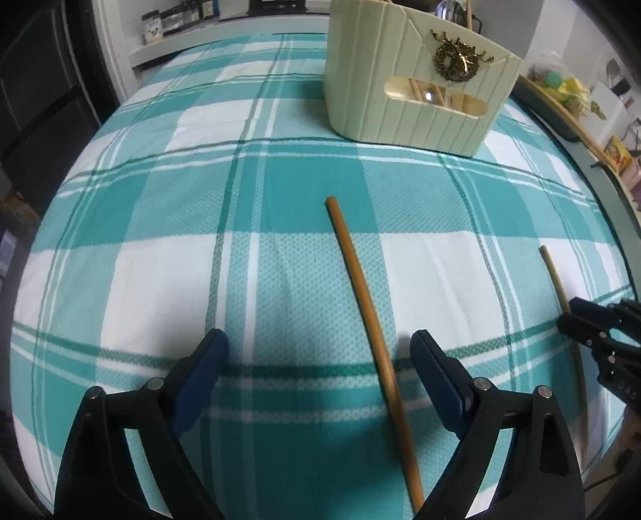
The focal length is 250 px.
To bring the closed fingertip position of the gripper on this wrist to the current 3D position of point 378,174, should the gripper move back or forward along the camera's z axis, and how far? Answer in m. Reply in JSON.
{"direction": "forward", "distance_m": 0.041}

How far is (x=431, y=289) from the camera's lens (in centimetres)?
13.2

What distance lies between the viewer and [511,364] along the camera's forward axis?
0.364ft

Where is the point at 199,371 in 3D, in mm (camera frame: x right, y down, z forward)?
(-46, 41, 81)

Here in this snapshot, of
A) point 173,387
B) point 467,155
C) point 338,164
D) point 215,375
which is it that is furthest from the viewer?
point 467,155

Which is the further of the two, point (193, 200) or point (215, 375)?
point (193, 200)

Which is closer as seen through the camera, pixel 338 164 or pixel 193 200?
pixel 193 200

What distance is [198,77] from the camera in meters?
0.269

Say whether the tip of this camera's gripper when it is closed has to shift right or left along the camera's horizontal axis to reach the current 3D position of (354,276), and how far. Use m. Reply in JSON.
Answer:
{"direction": "right", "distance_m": 0.019}

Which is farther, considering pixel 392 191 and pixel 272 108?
pixel 272 108

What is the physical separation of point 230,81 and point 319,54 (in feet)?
0.615

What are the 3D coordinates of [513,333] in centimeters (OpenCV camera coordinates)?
(12.8, 4.5, 12.0)

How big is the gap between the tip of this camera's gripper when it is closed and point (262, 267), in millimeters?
45

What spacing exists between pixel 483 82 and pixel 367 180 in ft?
0.442

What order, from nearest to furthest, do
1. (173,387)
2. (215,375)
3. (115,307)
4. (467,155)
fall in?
(173,387), (215,375), (115,307), (467,155)

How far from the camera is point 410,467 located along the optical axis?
85mm

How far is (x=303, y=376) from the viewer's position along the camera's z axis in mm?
108

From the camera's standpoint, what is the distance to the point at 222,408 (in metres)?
0.098

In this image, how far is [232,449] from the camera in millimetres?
89

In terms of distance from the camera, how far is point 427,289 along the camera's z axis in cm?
13.2

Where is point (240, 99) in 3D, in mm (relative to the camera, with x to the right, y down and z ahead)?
(-87, -185, 221)

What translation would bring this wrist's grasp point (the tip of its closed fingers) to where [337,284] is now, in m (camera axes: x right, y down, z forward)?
(0.011, -0.024, 0.000)

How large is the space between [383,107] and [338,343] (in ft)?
0.554

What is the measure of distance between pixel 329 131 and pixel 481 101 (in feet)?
0.459

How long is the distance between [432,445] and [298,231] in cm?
14.2

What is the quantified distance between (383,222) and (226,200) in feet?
0.339

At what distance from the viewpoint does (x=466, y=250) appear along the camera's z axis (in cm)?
14.6
